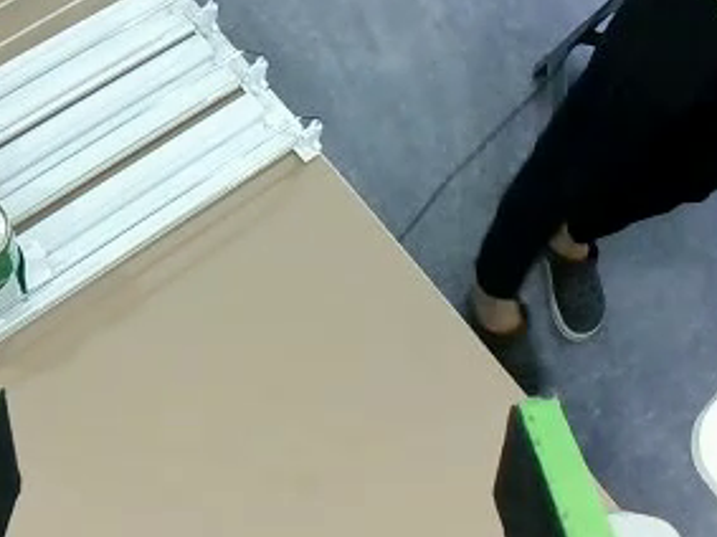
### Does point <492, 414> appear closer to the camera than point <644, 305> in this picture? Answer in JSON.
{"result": true}

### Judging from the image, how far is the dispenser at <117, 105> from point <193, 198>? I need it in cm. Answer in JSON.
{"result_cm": 11.0}

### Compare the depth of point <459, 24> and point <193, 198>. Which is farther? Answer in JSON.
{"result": "point <459, 24>"}

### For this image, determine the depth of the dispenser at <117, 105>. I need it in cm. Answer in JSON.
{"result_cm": 75.7}

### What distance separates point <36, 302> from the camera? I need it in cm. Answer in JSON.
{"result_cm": 68.6}

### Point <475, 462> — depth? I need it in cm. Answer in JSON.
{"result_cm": 72.8}

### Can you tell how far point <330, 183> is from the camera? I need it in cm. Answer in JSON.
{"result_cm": 78.1}

